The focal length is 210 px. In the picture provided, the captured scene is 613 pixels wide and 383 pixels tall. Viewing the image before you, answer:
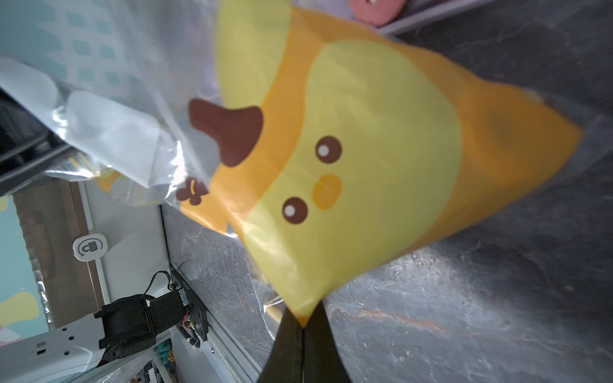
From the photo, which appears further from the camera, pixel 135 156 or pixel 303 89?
pixel 135 156

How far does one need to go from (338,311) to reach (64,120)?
185 millimetres

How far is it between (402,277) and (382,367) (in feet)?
0.215

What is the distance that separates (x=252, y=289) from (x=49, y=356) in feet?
1.015

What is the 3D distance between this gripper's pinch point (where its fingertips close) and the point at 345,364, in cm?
10.9

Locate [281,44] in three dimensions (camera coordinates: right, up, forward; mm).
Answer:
(-6, 41, 66)

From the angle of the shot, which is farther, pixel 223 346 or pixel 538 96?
pixel 223 346

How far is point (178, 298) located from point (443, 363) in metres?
0.478

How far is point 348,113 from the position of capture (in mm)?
67

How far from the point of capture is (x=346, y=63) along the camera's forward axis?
2.59 inches

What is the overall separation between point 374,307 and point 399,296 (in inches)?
0.83

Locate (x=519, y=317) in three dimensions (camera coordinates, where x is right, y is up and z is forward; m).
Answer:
(0.091, -0.051, 0.089)

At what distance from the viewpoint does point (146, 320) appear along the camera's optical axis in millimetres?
384

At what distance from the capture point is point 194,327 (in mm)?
448

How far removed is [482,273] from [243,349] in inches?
12.64

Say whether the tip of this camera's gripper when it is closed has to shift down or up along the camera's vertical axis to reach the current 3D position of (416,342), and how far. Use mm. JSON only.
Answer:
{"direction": "down", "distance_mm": 33}

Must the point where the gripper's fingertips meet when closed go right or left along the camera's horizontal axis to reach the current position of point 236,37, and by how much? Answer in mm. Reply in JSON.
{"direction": "left", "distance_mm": 21}

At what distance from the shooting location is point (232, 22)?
0.067 metres

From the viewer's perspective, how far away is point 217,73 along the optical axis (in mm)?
71

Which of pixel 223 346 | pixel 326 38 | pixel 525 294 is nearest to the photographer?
pixel 326 38

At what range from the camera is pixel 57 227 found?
406mm

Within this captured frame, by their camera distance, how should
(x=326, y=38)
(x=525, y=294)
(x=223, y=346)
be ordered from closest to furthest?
(x=326, y=38) < (x=525, y=294) < (x=223, y=346)

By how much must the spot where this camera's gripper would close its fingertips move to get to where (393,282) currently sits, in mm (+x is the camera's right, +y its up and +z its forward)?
(54, -3, 31)

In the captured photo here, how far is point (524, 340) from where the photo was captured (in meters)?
0.089

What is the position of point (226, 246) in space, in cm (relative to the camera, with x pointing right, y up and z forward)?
(-10.2, -7.8, 29.1)

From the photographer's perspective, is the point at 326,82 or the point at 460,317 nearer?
the point at 326,82

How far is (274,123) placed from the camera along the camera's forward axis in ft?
0.229
